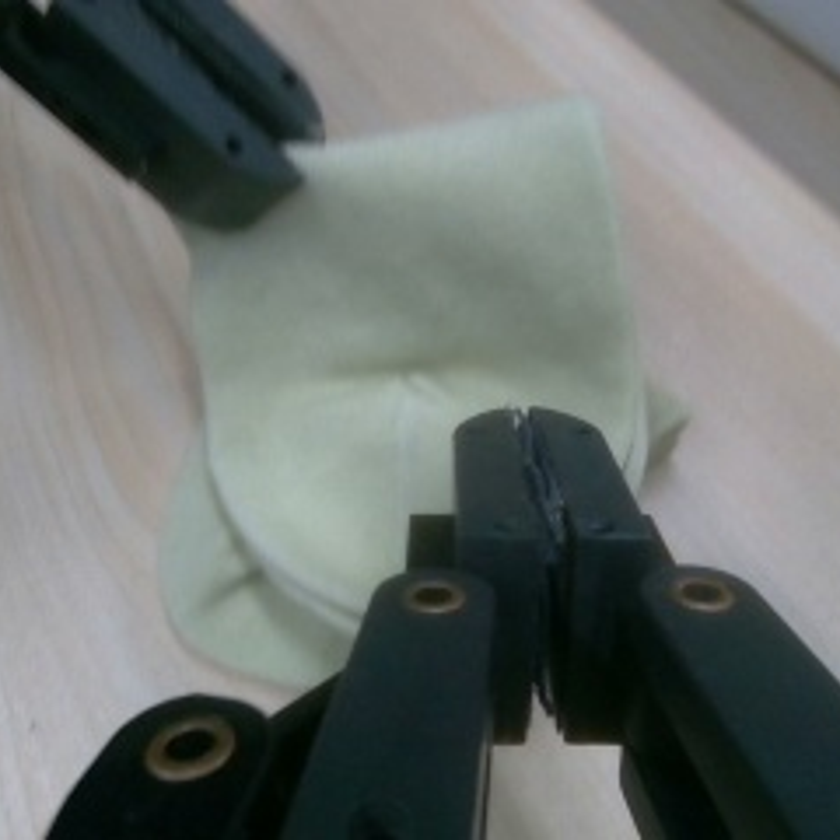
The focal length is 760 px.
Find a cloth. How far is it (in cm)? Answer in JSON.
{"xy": [411, 306], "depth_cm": 11.5}
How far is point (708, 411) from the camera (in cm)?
15.3
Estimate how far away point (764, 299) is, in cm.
16.4
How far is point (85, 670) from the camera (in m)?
0.14
